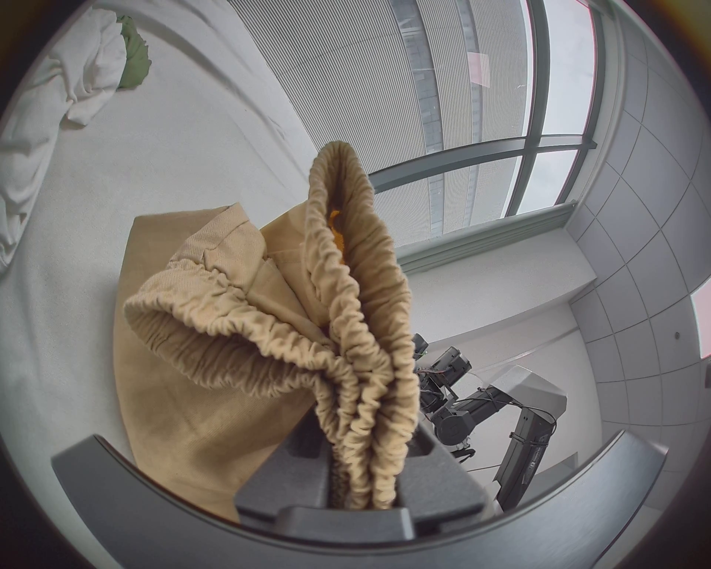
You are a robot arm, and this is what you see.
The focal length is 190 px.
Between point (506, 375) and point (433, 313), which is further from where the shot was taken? Point (433, 313) is the farther one.
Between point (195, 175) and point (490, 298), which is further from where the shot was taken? Point (490, 298) is the farther one.
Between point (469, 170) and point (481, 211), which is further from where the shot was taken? Point (481, 211) is the farther one.
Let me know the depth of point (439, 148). Its depth is about 1.106 metres.
